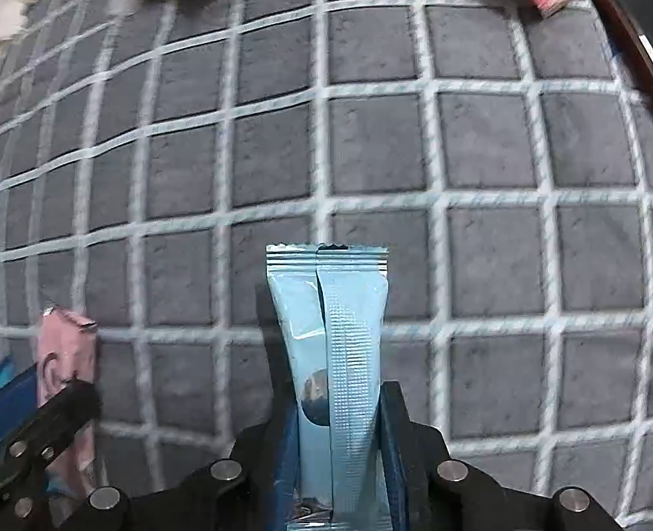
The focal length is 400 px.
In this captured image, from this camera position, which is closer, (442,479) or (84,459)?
(442,479)

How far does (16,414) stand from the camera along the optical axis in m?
0.133

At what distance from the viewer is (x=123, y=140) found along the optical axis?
6.21 inches

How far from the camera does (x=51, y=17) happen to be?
18.8 centimetres

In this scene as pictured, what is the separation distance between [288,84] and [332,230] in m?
0.060

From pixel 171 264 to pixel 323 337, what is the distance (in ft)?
0.236

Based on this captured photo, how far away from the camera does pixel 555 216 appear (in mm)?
119

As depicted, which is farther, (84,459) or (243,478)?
(84,459)

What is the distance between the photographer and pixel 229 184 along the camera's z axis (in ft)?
0.473

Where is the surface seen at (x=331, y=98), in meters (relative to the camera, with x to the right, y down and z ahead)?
(0.001, -0.061, 0.138)

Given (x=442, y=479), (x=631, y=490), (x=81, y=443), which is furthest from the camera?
(x=81, y=443)

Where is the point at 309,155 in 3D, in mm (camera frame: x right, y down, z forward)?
(-6, -39, 138)

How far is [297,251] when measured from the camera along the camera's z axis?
11.9cm

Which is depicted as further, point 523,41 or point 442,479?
point 523,41

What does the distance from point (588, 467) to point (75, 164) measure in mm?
256

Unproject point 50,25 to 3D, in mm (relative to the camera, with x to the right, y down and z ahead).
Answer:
(-188, -166, 187)

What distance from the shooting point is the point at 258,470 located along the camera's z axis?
0.079 m

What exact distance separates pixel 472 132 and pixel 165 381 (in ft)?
0.484

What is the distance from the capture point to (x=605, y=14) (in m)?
0.115

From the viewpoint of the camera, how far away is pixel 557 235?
11.9 centimetres

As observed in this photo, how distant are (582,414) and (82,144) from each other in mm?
243

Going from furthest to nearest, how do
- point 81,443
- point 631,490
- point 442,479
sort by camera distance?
point 81,443 → point 631,490 → point 442,479

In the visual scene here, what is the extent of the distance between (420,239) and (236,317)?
0.069m
